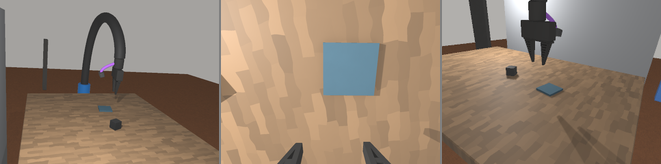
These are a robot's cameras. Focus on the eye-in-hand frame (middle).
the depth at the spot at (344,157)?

The depth is 22.7cm.

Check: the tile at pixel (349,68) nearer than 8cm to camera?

no

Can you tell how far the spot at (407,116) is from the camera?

It's 20.5cm away.

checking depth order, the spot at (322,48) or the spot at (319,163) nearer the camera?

The spot at (322,48) is closer.

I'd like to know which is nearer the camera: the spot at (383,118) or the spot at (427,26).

The spot at (427,26) is in front.

